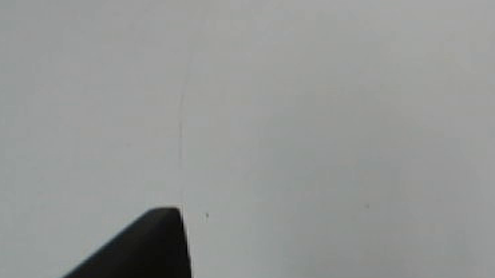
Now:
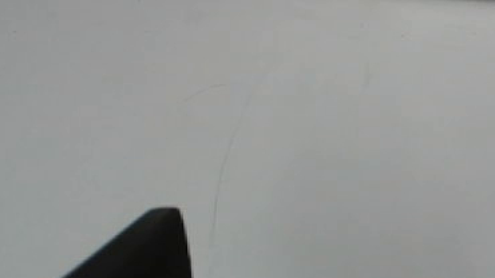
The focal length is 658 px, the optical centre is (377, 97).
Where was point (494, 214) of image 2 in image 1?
[451, 104]
